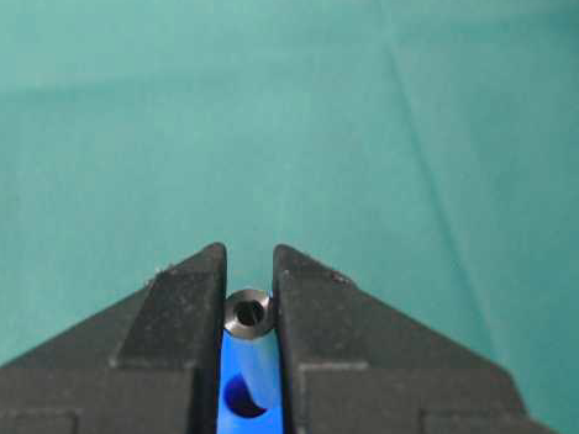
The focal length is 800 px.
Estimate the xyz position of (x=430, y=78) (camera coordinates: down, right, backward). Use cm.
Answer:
(-5.7, 5.8, -33.7)

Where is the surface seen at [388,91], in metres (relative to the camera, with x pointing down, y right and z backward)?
(-0.051, 0.040, -0.333)

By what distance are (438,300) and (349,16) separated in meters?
0.14

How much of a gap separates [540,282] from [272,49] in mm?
146

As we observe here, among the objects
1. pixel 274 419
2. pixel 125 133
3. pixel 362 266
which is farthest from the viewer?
pixel 125 133

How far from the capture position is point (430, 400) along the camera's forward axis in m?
0.09

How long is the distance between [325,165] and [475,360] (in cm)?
21.7

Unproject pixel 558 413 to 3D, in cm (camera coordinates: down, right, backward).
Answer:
(6.4, 8.7, -26.3)

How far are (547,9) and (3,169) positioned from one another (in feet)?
0.79

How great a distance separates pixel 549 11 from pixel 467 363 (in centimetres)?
29.6

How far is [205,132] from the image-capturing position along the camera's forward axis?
1.051 feet

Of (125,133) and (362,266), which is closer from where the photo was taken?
(362,266)

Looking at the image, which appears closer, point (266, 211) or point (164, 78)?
point (266, 211)

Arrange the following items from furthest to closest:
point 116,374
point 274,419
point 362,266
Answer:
point 362,266 → point 274,419 → point 116,374

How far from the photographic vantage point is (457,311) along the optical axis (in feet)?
0.92

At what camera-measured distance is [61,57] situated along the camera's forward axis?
0.34m

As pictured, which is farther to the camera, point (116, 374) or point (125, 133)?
point (125, 133)

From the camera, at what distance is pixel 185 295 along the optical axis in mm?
120

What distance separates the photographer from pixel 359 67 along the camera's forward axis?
33.9 cm

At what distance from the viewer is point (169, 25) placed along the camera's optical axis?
1.149 feet

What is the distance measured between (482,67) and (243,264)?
135mm

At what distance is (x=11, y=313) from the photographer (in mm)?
276

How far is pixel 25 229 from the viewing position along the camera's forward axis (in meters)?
0.29
